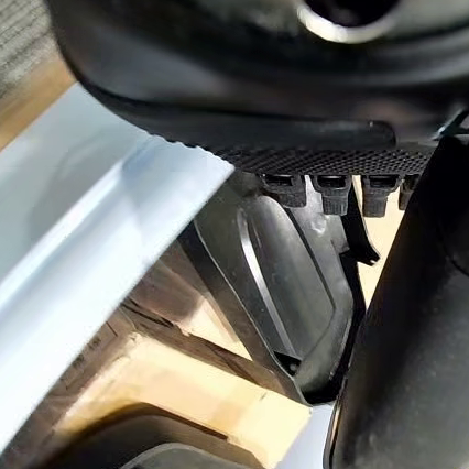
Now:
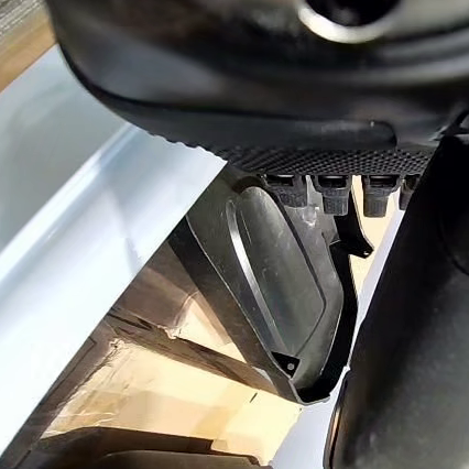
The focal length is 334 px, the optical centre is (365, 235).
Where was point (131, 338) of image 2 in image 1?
[149, 333]
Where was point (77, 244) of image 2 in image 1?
[99, 244]
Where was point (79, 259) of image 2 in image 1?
[100, 257]
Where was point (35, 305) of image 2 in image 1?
[59, 297]
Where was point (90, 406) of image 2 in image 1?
[110, 394]
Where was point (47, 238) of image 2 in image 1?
[74, 237]
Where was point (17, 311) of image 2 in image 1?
[43, 302]
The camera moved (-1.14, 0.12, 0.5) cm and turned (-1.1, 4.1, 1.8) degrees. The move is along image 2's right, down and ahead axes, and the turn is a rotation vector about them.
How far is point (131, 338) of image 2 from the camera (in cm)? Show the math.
Match in image 1: (149, 333)
Lens distortion: small
Corrected for the turn = (149, 333) rotated by (1.1, -4.1, -1.8) degrees = (118, 338)
Disparity in x = 118 − 131 = -13 px
Pixels from centre = 118 − 365 = -247 px
Depth = (focal length × move right − pixels from centre × move ahead) / disparity = (334 × (-1.14) − (-247) × 0.5) / (-13) = (-380.76 − (-123.5)) / (-13) = -257.26 / (-13) = 19.8 cm
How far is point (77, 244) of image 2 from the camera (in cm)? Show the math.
Match in image 1: (99, 244)
Lens distortion: small
Corrected for the turn = (99, 244) rotated by (1.1, -4.1, -1.8) degrees = (58, 247)
Disparity in x = 58 − 77 = -19 px
Pixels from centre = 58 − 365 = -307 px
Depth = (focal length × move right − pixels from centre × move ahead) / disparity = (334 × (-1.14) − (-307) × 0.5) / (-19) = (-380.76 − (-153.5)) / (-19) = -227.26 / (-19) = 12.0 cm
